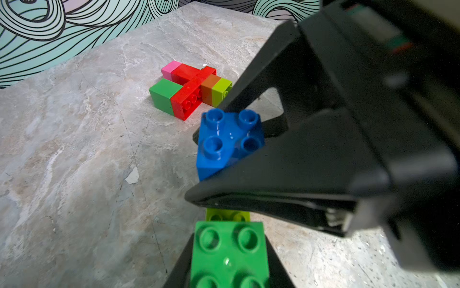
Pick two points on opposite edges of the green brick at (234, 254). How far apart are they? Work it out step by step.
Actual span ≈ 2.9 cm
Endpoints: (192, 254), (266, 254)
Span in the image = 266 − 192 = 74 px
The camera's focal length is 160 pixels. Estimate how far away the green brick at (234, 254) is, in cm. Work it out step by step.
Depth = focal length × actual span / span in the image = 160 × 2.9 / 74 = 6.3 cm
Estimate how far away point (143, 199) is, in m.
0.178
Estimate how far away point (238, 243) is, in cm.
6.4
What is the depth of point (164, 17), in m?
0.478
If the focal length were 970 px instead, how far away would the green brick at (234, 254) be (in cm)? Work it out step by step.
Depth = focal length × actual span / span in the image = 970 × 2.9 / 74 = 38.0 cm
